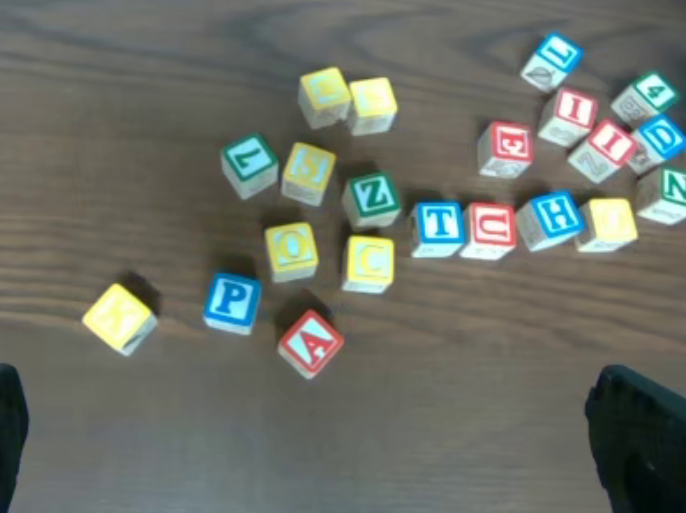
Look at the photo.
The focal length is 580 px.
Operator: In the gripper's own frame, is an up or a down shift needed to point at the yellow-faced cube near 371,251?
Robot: Down
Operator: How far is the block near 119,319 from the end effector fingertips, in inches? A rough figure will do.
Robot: Roughly 11 inches
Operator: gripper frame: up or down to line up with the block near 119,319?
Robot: Down
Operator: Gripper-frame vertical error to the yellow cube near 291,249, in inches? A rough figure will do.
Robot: Down: 5 inches
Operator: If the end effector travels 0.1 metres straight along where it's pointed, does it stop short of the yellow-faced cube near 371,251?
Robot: Yes
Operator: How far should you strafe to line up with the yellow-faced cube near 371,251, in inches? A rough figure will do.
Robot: Right: 2 inches
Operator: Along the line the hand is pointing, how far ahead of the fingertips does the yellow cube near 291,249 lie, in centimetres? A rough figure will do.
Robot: Roughly 25 centimetres
